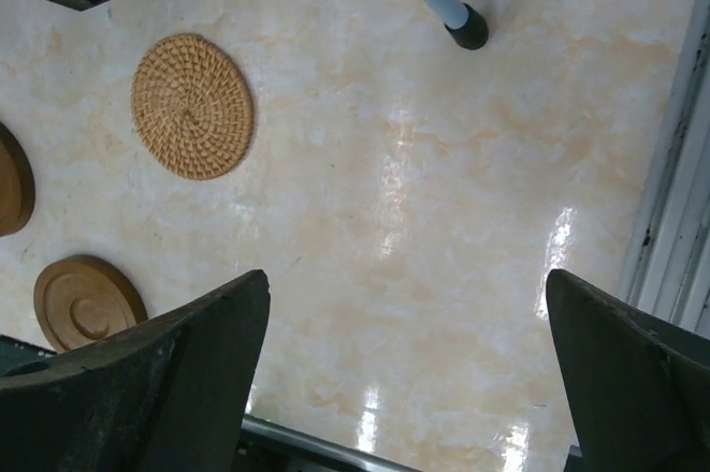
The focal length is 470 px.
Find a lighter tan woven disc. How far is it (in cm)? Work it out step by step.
Pixel: (192, 109)
Edges: (148, 52), (236, 163)
Size in pixels = sqrt((236 - 148)^2 + (163 - 52)^2) = 142 px
True size ≈ 10.0 cm
Distance from the camera = focal length * true size / size in pixels = 470 * 10.0 / 142 = 33.1 cm
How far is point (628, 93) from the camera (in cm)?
26.0
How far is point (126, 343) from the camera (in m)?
0.087
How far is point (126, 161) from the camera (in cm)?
35.7
